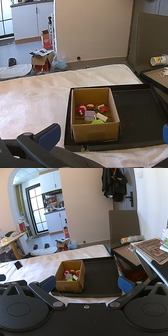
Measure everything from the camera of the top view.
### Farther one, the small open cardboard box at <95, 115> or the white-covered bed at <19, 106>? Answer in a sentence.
Looking at the small open cardboard box at <95, 115> and the white-covered bed at <19, 106>, the one further back is the white-covered bed.

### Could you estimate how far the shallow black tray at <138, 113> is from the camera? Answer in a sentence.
The camera depth at the shallow black tray at <138, 113> is 63 cm.

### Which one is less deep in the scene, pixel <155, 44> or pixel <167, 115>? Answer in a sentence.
Pixel <155, 44> and pixel <167, 115> differ in depth, and the closer of them is pixel <167, 115>.

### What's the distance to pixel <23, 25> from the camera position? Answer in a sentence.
By my estimate, pixel <23, 25> is 266 cm from the camera.

